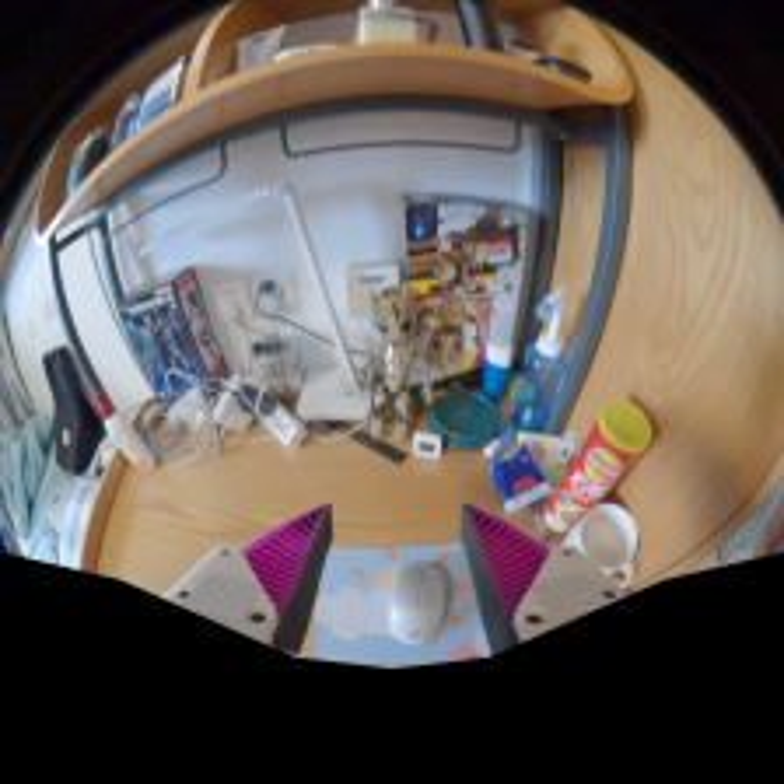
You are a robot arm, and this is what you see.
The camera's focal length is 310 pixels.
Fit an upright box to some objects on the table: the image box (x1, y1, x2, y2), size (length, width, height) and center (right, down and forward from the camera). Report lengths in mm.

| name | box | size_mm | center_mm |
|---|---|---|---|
| red chip can | [542, 399, 651, 536] | [66, 66, 214] | [240, 116, 310] |
| small white digital thermometer | [413, 430, 441, 458] | [43, 15, 43] | [57, 88, 483] |

